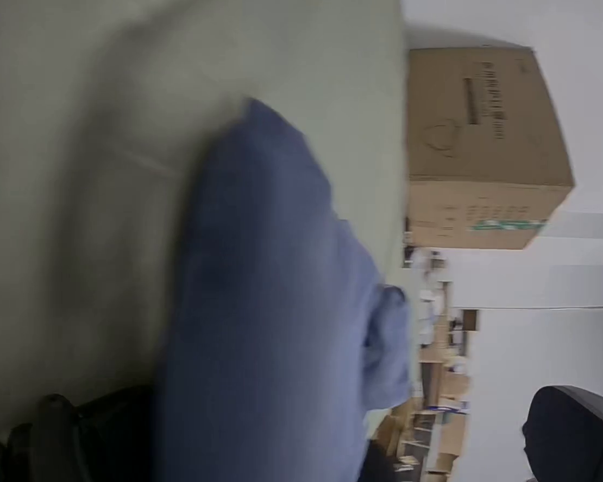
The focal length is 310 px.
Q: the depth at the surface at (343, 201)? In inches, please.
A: 10.9
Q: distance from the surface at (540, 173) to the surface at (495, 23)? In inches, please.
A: 23.5
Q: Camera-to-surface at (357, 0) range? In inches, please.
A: 11.8
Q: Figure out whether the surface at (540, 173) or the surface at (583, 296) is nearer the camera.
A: surface at (540, 173)
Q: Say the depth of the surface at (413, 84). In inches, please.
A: 35.0
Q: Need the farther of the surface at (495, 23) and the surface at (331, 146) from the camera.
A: surface at (495, 23)
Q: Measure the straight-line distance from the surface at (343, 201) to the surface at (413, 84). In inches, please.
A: 33.2
